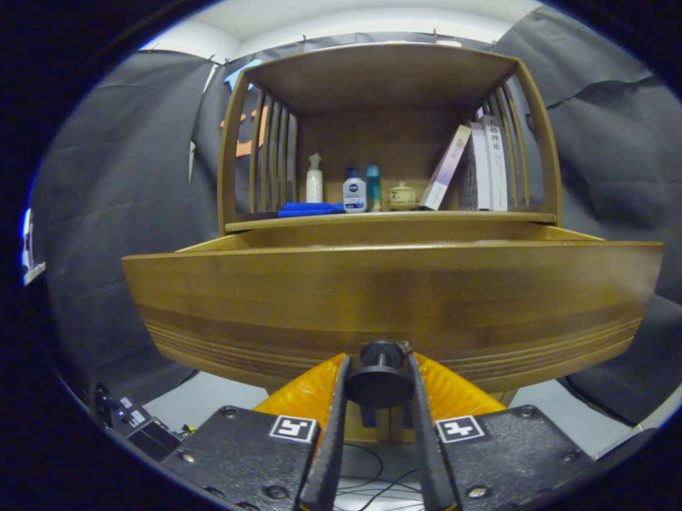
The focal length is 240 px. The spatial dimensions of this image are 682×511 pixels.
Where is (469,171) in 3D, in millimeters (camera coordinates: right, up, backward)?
(294, 235, -480)

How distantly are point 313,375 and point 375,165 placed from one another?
647 millimetres

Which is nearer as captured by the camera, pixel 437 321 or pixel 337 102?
pixel 437 321

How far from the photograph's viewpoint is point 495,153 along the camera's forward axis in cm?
40.0

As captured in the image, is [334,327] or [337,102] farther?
[337,102]

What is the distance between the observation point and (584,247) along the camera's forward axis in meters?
0.102

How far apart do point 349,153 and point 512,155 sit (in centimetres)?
43.9

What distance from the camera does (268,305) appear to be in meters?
0.153

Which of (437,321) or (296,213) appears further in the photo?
(296,213)

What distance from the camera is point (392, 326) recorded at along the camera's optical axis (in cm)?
14.1

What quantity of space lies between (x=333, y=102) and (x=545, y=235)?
0.632 metres

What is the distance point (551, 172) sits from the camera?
0.241 m

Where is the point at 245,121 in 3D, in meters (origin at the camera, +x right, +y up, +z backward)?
(-0.525, 0.773, -0.966)

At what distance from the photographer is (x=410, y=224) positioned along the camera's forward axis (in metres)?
0.325

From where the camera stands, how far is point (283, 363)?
159 mm

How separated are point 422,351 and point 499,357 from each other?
0.201 feet

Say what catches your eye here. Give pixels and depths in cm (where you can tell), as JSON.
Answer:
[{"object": "teal bottle", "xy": [372, 187], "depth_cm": 62.3}, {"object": "floor", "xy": [196, 398]}, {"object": "small lidded pot", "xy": [402, 197], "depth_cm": 56.6}, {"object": "white spray bottle", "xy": [313, 179], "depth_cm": 62.8}, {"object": "drawer knob", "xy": [378, 376], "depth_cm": 10.2}]

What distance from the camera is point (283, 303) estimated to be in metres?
0.150
